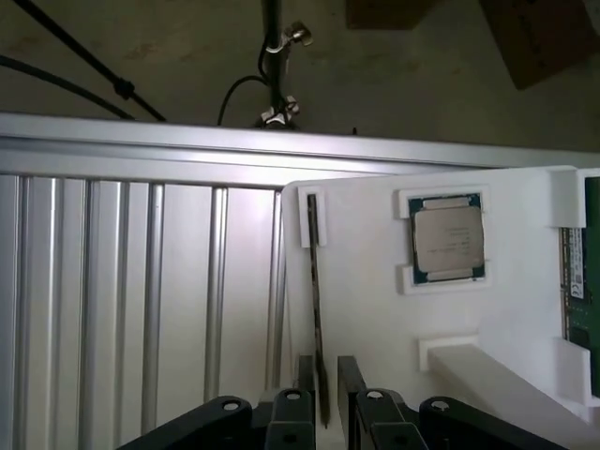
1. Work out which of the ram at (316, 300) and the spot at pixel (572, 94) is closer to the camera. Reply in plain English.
Looks like the ram at (316, 300).
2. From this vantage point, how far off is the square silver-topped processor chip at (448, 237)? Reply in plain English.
Somewhere near 222 millimetres.
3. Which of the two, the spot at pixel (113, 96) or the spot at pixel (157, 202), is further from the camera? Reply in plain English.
The spot at pixel (113, 96) sits farther back.
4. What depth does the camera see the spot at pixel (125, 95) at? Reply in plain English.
Looks like 739 millimetres.
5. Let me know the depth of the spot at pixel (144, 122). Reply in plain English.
Looks like 231 millimetres.
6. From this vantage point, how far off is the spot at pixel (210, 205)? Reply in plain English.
Roughly 235 millimetres.
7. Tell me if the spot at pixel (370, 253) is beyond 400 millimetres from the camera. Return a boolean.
false
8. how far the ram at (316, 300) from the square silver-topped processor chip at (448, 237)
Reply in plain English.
It's about 88 millimetres.
